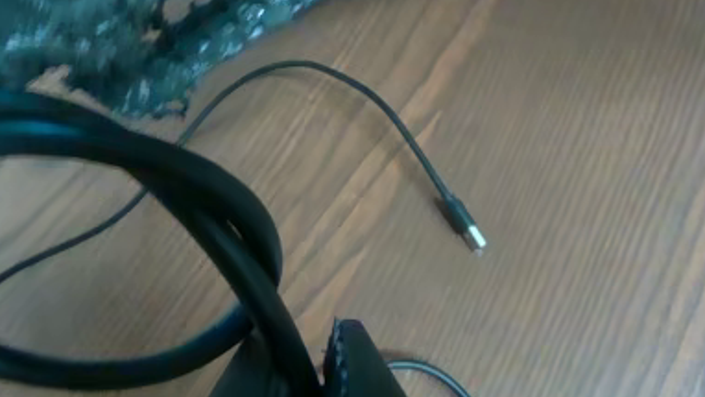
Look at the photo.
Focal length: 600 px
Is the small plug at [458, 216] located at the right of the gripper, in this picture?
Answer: Yes.
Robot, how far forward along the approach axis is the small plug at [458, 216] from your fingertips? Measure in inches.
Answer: 9.1 in.
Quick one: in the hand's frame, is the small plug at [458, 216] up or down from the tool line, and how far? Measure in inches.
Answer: 4.8 in down.
